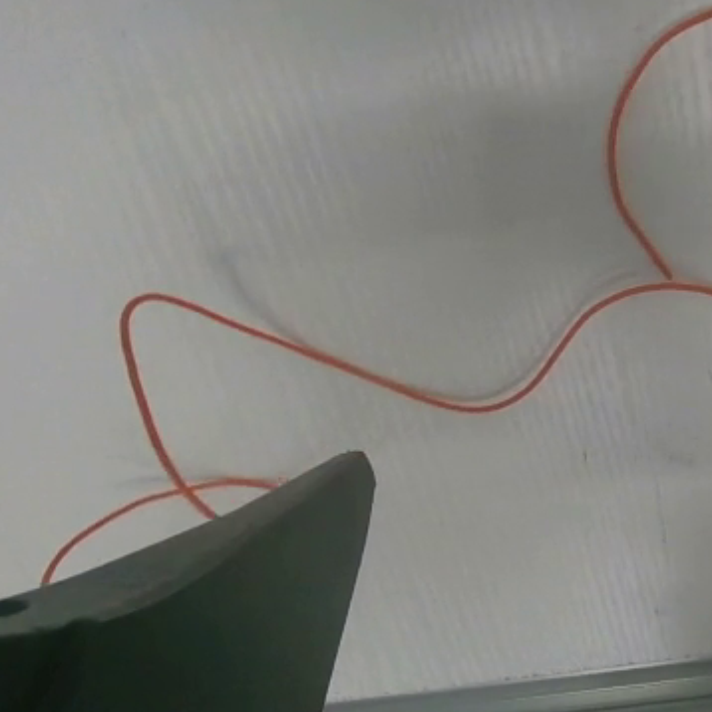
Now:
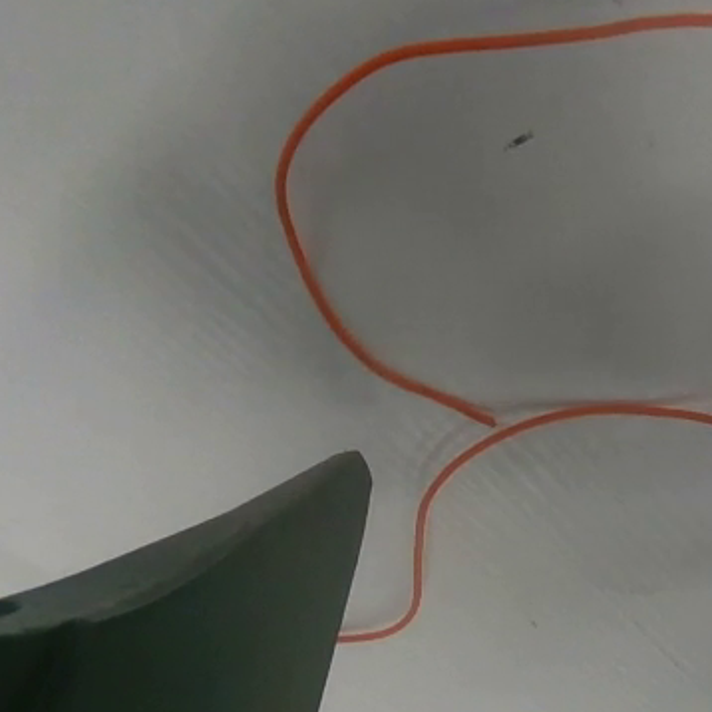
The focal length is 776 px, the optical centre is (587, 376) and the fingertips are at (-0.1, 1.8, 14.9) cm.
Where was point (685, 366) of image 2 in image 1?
out of view
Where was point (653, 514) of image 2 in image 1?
out of view
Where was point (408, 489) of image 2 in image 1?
[578, 296]
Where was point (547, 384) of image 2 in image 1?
out of view
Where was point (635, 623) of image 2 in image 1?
[660, 485]
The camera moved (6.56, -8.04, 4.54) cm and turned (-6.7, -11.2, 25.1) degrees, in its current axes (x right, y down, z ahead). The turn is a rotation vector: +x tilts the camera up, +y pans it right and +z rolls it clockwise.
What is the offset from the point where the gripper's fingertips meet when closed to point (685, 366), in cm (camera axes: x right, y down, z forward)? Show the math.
Match in image 1: out of view, so can't triangulate
Estimated depth ≈ 15.9 cm
Right of the camera = (x - centre x) * depth / focal length = (685 - 587) * 15.9 / 776 = 2.0 cm
Down from the camera = (y - centre y) * depth / focal length = (366 - 376) * 15.9 / 776 = -0.2 cm
Offset = (right, down, depth) - fingertips = (2.0, -0.2, 15.9) - (-0.1, 1.8, 14.9) = (2.1, -2.0, 1.0) cm
Between the fingers? no
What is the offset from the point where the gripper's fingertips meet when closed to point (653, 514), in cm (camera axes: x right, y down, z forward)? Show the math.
Match in image 1: out of view, so can't triangulate
Estimated depth ≈ 17.9 cm
Right of the camera = (x - centre x) * depth / focal length = (653 - 587) * 17.9 / 776 = 1.5 cm
Down from the camera = (y - centre y) * depth / focal length = (514 - 376) * 17.9 / 776 = 3.2 cm
Offset = (right, down, depth) - fingertips = (1.5, 3.2, 17.9) - (-0.1, 1.8, 14.9) = (1.6, 1.4, 3.0) cm
Between the fingers? no
